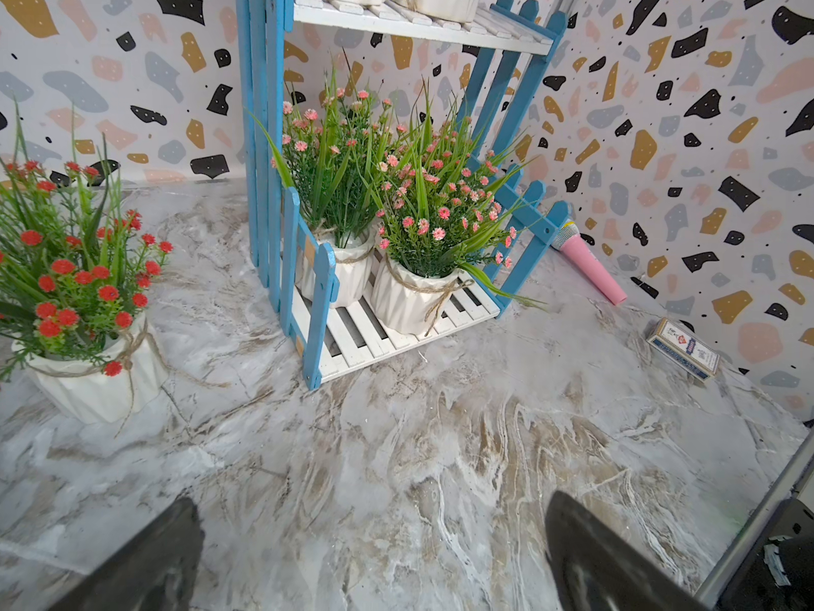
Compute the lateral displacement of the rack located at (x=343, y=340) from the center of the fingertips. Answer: 33 mm left
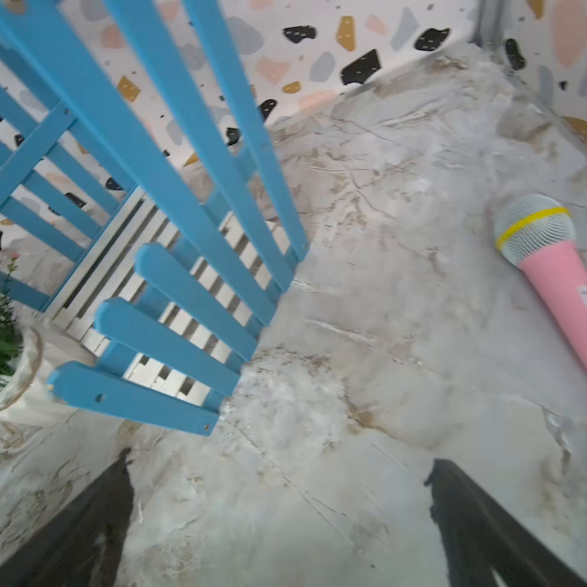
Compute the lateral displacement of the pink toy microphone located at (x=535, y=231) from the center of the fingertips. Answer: 190 mm right
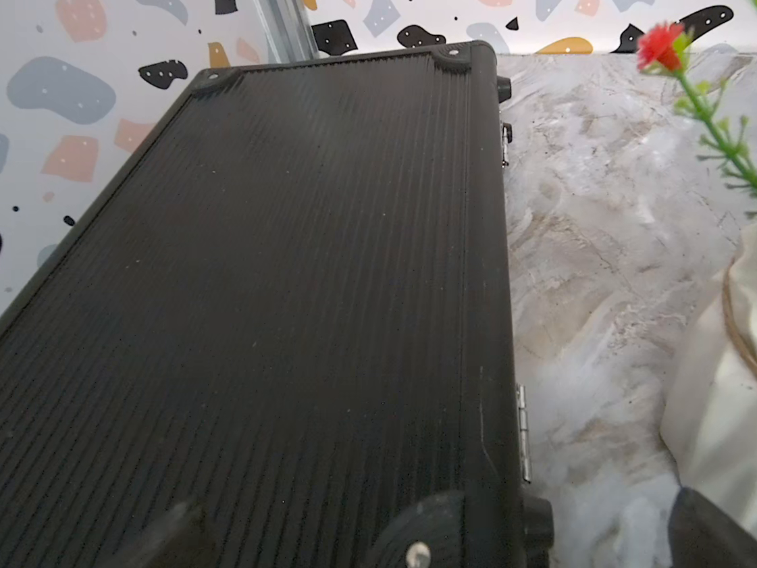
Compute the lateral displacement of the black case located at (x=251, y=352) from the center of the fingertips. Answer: 62 mm left
